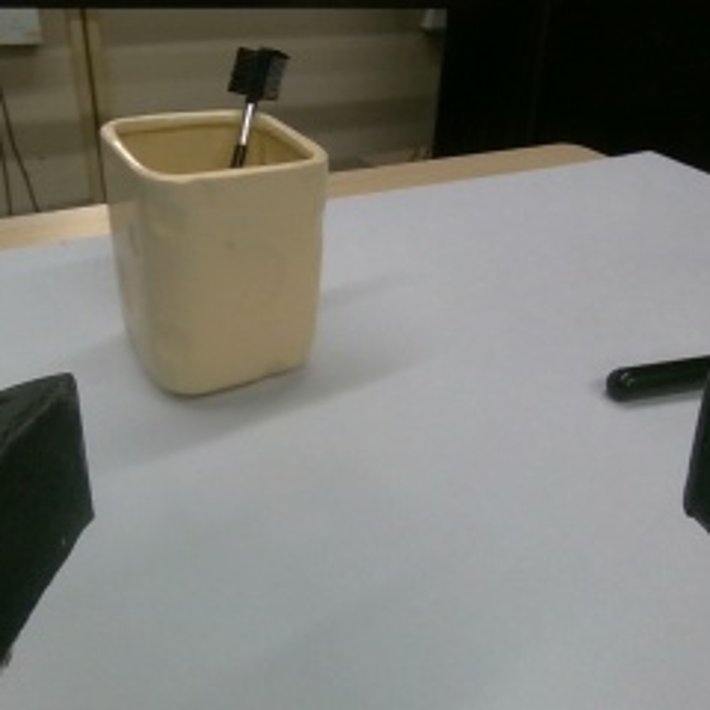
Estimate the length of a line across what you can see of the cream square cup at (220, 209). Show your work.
Physical size ≈ 12.8 cm
Edges: (210, 114), (240, 382)
Size in the image = √((240 − 210)² + (382 − 114)²) = 270 px
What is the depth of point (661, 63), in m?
1.18
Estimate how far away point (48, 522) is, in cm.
7.9
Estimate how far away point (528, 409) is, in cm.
31.3
